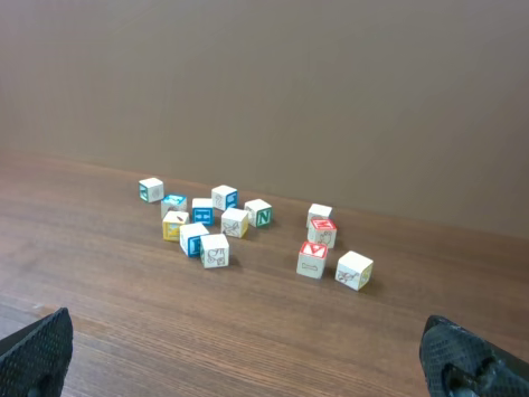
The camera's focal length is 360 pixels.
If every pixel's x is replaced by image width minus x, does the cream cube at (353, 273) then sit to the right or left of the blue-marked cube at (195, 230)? left
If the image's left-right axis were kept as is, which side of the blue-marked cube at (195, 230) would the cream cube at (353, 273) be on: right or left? right
